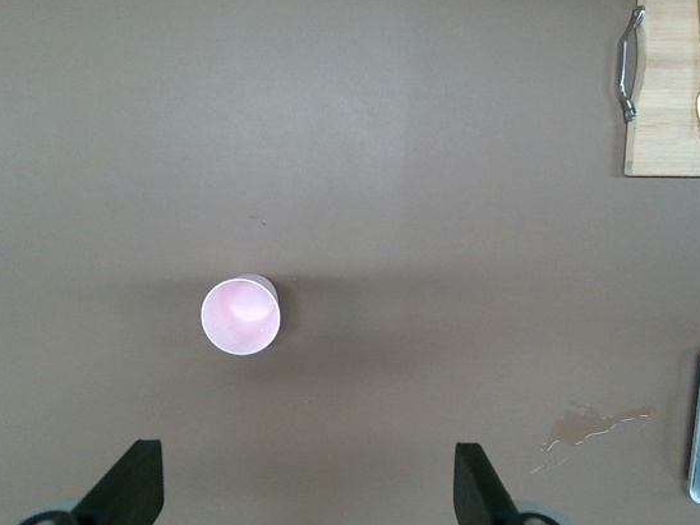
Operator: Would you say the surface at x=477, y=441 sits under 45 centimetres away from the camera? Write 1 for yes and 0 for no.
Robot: 0
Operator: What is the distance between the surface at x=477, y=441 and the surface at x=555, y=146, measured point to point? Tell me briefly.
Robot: The real-world distance between the surface at x=477, y=441 and the surface at x=555, y=146 is approximately 0.363 metres.
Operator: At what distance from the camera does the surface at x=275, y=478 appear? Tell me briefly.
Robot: The z-distance from the camera to the surface at x=275, y=478 is 0.599 metres.
